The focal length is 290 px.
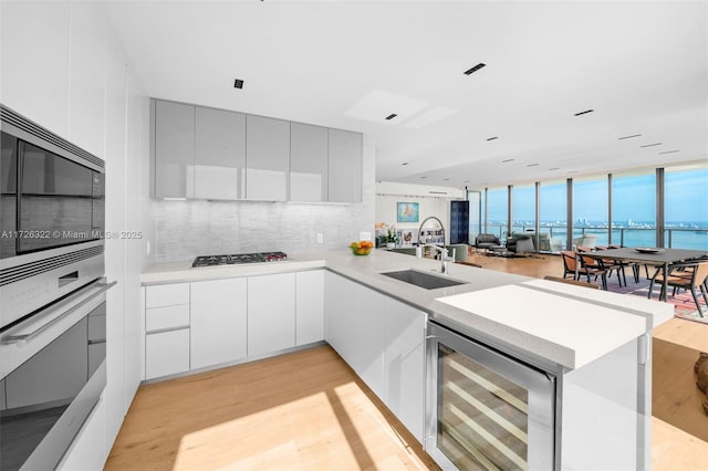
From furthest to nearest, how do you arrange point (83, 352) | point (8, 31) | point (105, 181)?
point (105, 181) > point (83, 352) > point (8, 31)

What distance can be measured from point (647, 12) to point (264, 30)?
7.02 feet

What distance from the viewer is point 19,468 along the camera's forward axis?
0.77 meters

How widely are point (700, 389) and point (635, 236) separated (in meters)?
8.03

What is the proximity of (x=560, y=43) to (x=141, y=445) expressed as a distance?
3499mm

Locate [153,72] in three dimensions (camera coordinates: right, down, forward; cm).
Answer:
(-146, -119, 214)

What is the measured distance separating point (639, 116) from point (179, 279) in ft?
16.4

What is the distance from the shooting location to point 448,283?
79.9 inches

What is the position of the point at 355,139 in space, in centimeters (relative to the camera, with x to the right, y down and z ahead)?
(2, -115, 352)

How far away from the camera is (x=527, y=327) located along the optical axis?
1038mm

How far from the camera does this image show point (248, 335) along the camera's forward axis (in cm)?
254

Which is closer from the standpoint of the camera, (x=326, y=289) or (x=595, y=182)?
(x=326, y=289)

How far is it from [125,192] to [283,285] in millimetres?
1346

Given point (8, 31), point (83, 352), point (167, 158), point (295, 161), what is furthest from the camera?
point (295, 161)

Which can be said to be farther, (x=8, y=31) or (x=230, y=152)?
(x=230, y=152)

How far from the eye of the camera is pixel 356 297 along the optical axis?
2211 millimetres

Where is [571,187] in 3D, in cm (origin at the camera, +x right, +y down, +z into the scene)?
(678, -150, 918)

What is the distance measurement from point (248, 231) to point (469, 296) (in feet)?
7.92

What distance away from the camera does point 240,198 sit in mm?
2830

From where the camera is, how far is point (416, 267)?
7.82ft

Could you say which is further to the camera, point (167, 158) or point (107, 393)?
point (167, 158)

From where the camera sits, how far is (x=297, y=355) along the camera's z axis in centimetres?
274

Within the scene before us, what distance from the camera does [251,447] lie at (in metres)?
1.68
